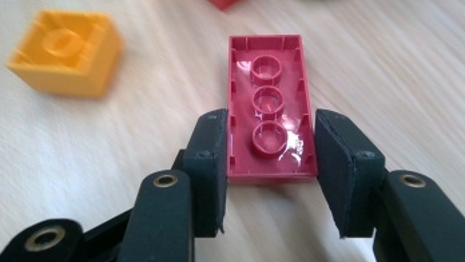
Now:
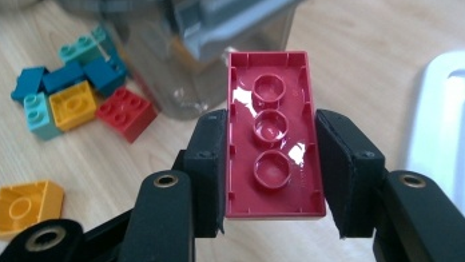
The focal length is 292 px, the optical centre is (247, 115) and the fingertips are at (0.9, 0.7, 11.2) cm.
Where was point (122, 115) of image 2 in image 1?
out of view
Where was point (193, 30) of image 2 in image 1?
out of view
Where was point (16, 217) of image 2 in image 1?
[54, 52]
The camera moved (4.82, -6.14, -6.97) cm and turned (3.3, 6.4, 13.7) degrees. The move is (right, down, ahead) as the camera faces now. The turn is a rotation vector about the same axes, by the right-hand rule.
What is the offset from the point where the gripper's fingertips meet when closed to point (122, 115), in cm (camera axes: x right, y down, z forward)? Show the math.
In image 1: out of view, so can't triangulate
Depth by eye ≈ 21.6 cm
Right of the camera = (x - centre x) × depth / focal length = (122 - 247) × 21.6 / 292 = -9.2 cm
Down from the camera = (y - centre y) × depth / focal length = (115 - 115) × 21.6 / 292 = 0.0 cm
Offset = (right, down, depth) - fingertips = (-9.2, 0.0, 21.6) - (0.9, 0.7, 11.2) = (-10.1, -0.7, 10.4) cm
Is that point where the fingertips would close? no
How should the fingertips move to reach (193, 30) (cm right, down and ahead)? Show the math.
In image 1: out of view, so can't triangulate
Depth by eye ≈ 13.9 cm
Right of the camera = (x - centre x) × depth / focal length = (193 - 247) × 13.9 / 292 = -2.6 cm
Down from the camera = (y - centre y) × depth / focal length = (30 - 115) × 13.9 / 292 = -4.0 cm
Offset = (right, down, depth) - fingertips = (-2.6, -4.0, 13.9) - (0.9, 0.7, 11.2) = (-3.5, -4.7, 2.7) cm
Is that point where the fingertips would close? no
